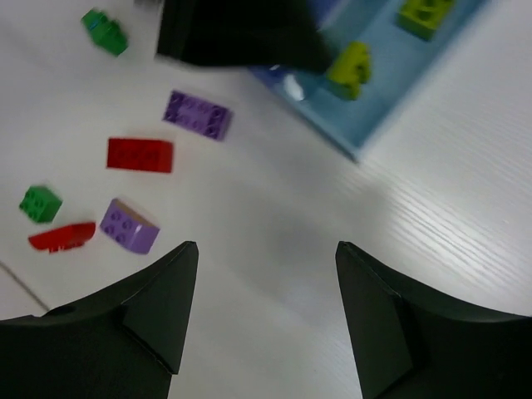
From the camera's point of view, which way should the gripper move to get away from the small yellow-green lego near x=350, y=71, left or right?
A. right B. left
Answer: B
If a cloth is pulled across the picture starting from the left edge, which gets covered first: the small yellow-green lego near x=350, y=71 or the purple brick near x=122, y=224?
A. the purple brick B. the small yellow-green lego
Answer: A
